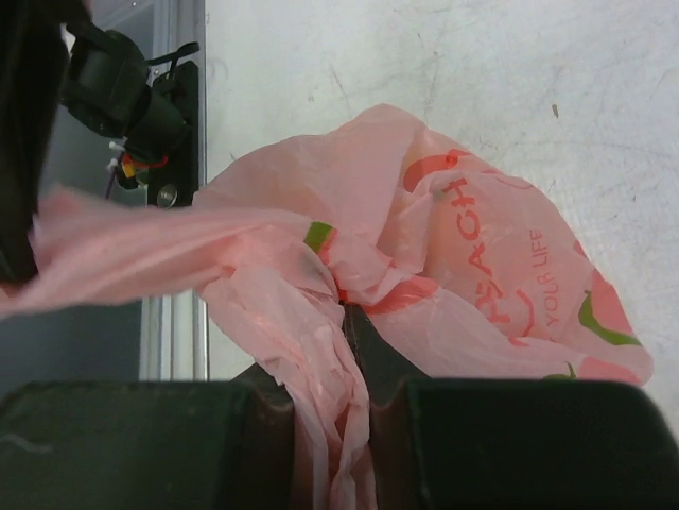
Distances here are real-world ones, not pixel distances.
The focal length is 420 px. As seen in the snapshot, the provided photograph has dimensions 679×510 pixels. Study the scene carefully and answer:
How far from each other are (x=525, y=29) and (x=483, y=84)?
0.193ft

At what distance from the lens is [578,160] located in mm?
309

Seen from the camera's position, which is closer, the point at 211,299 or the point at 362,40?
the point at 211,299

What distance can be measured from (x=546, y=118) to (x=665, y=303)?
0.16m

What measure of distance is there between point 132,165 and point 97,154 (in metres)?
0.12

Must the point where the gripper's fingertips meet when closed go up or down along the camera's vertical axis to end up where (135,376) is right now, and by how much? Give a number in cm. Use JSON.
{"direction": "down", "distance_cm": 11.1}

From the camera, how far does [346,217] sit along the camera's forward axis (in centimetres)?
17.2

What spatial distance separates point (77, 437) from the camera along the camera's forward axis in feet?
0.10

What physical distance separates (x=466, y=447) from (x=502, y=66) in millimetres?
393

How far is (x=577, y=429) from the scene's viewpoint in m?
0.03

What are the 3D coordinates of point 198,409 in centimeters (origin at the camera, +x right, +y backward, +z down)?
(-1.0, -3.0, 1.1)

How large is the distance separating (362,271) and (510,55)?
0.32 meters

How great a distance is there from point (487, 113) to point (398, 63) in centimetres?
10.7

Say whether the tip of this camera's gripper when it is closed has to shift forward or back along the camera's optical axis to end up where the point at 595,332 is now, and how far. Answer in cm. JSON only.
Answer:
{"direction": "forward", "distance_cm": 4.9}

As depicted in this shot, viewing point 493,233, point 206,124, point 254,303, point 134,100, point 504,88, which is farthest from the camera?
point 206,124

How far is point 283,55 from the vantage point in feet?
1.54

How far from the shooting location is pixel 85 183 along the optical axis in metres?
0.57

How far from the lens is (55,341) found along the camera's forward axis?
1.665 feet

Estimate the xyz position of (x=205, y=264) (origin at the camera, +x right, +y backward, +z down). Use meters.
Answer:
(-0.038, -0.121, 0.003)

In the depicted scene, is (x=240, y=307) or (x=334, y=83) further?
(x=334, y=83)

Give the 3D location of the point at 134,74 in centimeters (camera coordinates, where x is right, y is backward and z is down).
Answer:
(-19.5, -39.7, -17.1)

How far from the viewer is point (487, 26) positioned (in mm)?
371

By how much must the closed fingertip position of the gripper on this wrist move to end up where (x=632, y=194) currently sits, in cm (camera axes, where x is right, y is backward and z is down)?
(20.9, -13.9, -6.0)

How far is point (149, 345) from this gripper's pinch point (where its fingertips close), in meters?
0.36

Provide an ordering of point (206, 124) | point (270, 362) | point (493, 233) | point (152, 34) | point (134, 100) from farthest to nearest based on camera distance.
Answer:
1. point (152, 34)
2. point (206, 124)
3. point (134, 100)
4. point (493, 233)
5. point (270, 362)

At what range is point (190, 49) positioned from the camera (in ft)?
1.76

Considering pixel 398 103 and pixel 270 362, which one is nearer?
pixel 270 362
